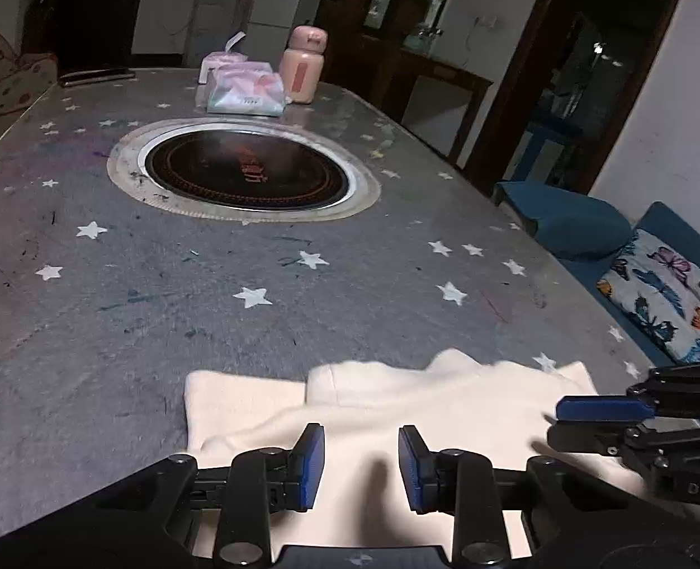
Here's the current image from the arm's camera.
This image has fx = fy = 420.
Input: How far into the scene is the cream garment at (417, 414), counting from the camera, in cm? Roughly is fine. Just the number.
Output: 20
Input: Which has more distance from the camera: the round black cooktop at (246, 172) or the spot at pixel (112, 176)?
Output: round black cooktop at (246, 172)
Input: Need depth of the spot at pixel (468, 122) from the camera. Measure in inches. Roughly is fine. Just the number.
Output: 97
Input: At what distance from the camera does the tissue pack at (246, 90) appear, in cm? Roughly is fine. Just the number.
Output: 58
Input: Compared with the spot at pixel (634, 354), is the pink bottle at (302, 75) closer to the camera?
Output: no
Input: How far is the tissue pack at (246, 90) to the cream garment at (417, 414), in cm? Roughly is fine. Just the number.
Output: 56
